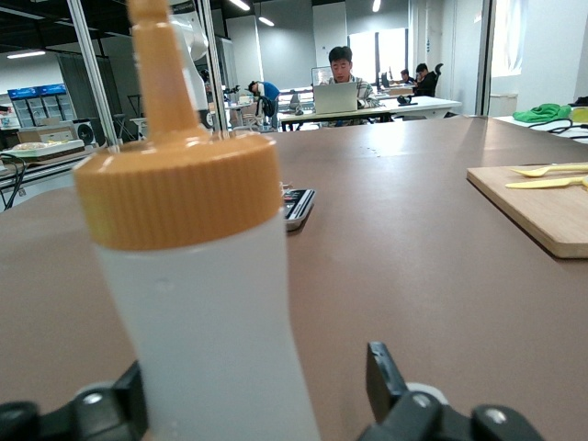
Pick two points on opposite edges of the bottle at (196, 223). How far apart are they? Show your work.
Real size ≈ 4.6 cm
Edge pixels: (92, 240), (281, 211)
Size in pixels = √((281 - 92)² + (240 - 211)²) = 191 px
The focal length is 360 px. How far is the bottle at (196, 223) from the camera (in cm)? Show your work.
Depth = focal length · real size / size in pixels = 360 · 4.6 / 191 = 8.7 cm
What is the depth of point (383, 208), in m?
0.522
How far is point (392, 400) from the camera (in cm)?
11.4
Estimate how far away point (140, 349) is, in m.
0.093
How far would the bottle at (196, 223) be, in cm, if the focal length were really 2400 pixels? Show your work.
Depth = focal length · real size / size in pixels = 2400 · 4.6 / 191 = 57.8 cm
